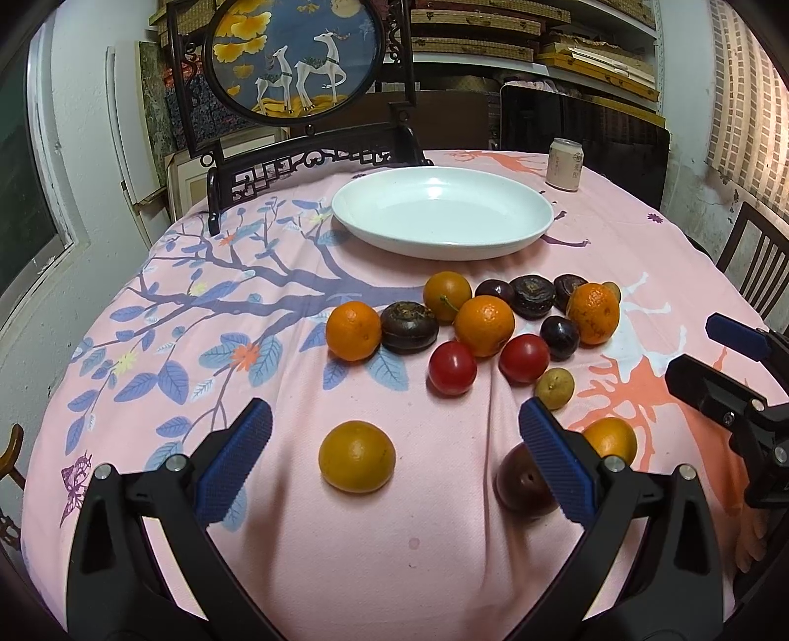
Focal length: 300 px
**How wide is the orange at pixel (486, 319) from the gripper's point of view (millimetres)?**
Roughly 36 mm

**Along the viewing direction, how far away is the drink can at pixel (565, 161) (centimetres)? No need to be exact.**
Roughly 42 cm

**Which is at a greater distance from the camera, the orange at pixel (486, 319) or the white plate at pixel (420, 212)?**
The white plate

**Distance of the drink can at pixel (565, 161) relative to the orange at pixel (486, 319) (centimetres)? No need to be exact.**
Roughly 43 cm

